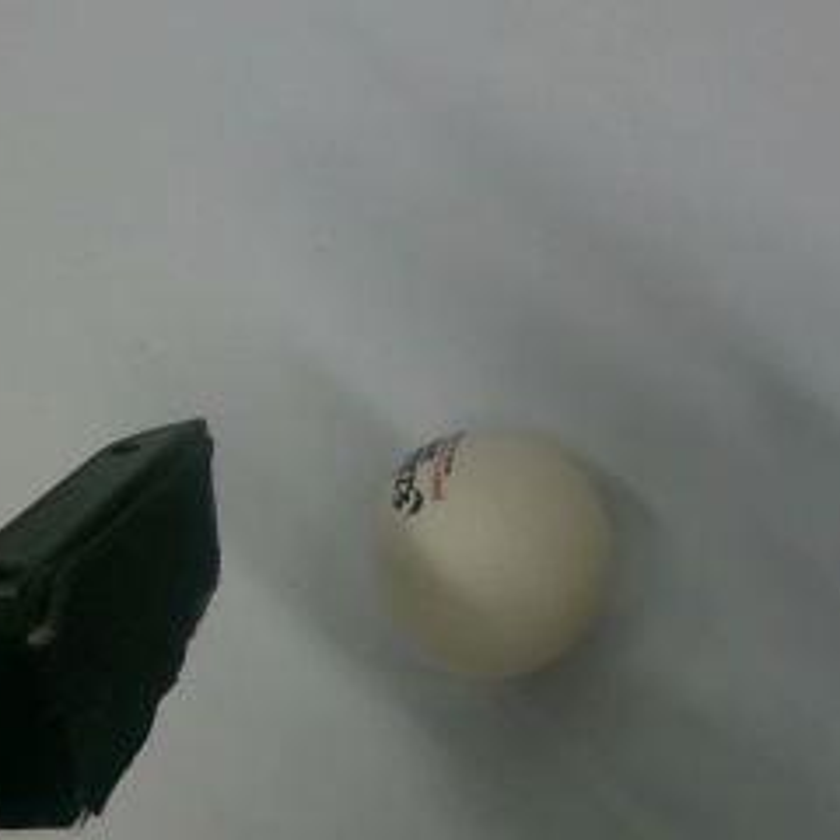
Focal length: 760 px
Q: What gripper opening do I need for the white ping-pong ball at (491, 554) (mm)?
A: ~35 mm
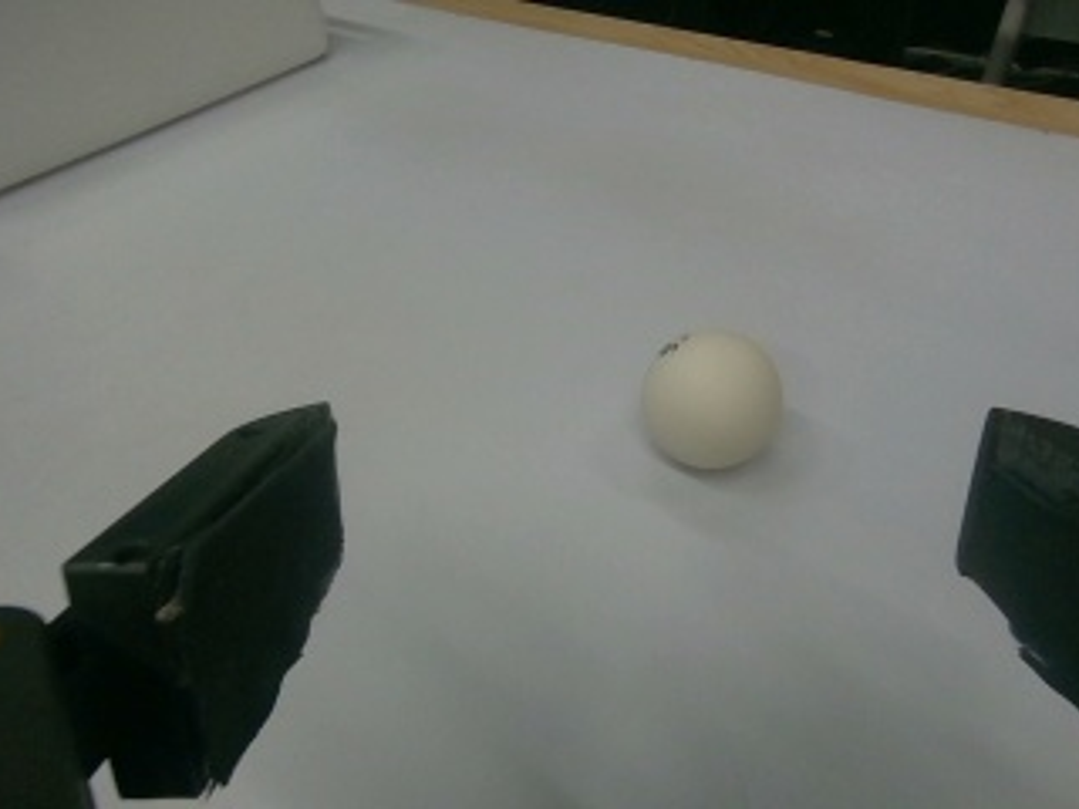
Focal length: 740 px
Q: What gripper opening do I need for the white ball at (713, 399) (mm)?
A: ~38 mm
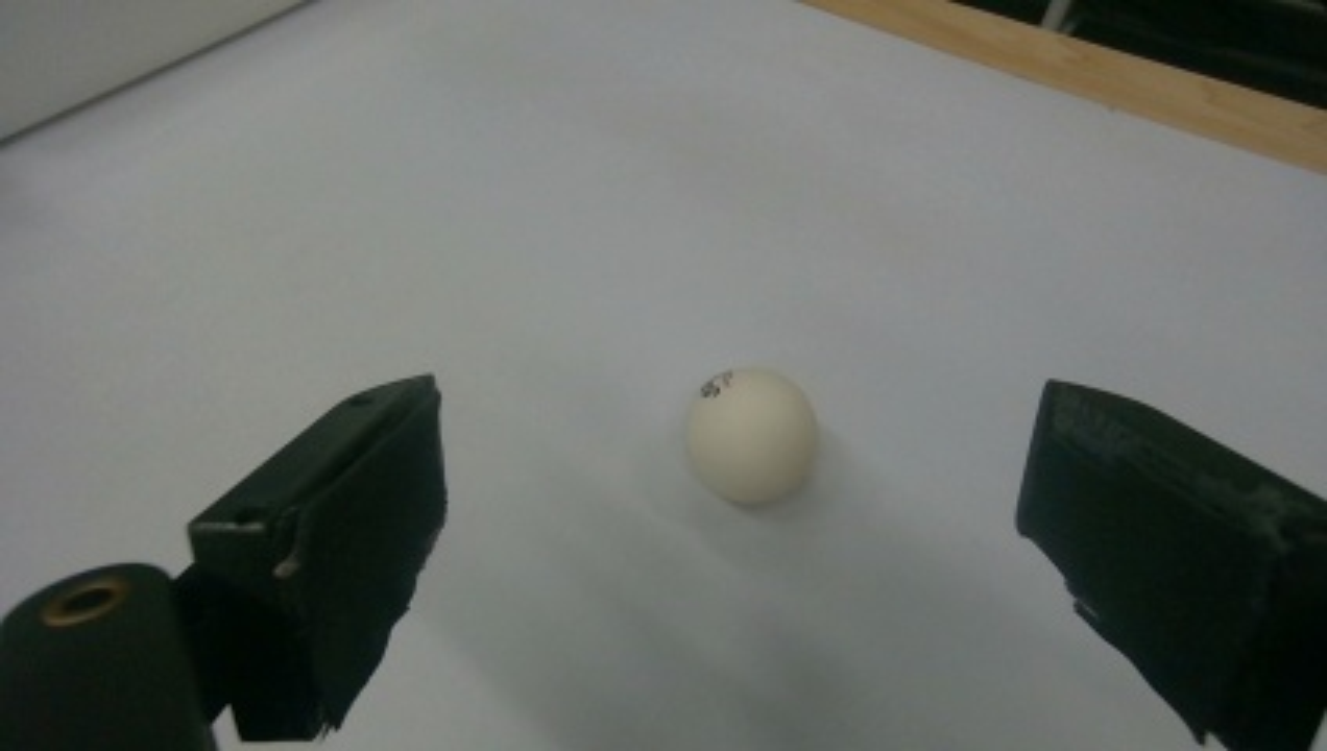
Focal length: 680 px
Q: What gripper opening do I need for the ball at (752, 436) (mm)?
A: ~38 mm
